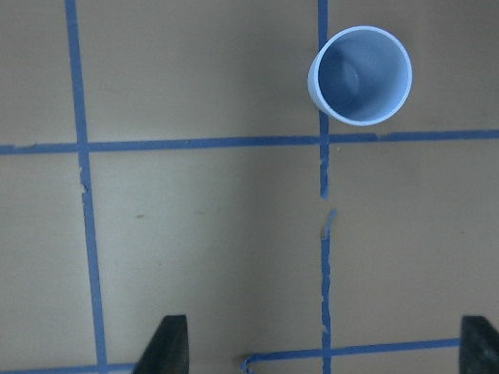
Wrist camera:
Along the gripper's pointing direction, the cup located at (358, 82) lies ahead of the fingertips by 0.314 m.
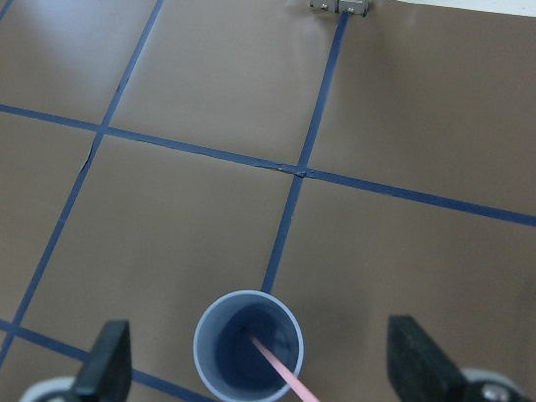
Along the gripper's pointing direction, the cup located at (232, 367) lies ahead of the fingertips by 0.232 m.
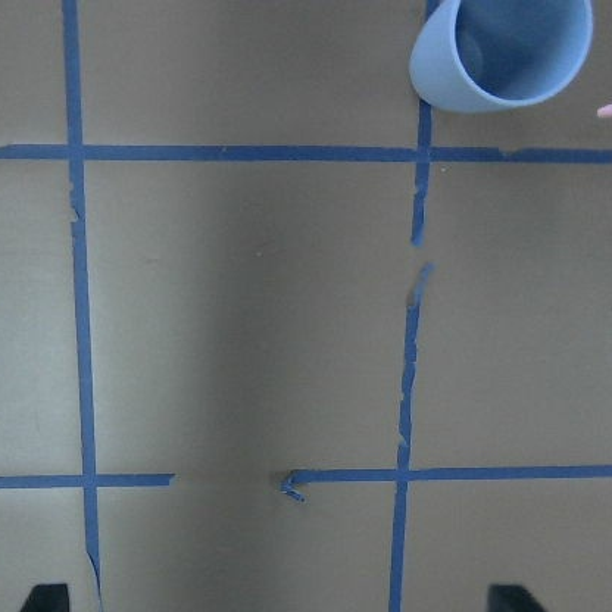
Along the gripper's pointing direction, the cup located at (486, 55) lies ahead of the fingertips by 0.331 m.
